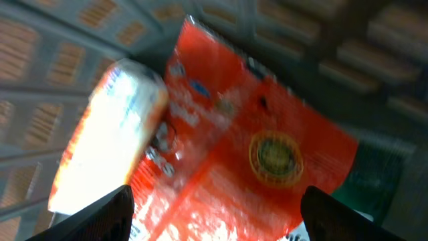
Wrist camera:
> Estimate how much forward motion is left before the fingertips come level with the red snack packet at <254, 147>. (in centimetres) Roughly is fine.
2 centimetres.
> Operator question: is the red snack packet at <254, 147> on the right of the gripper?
Yes.
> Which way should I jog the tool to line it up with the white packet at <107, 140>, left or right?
Left.
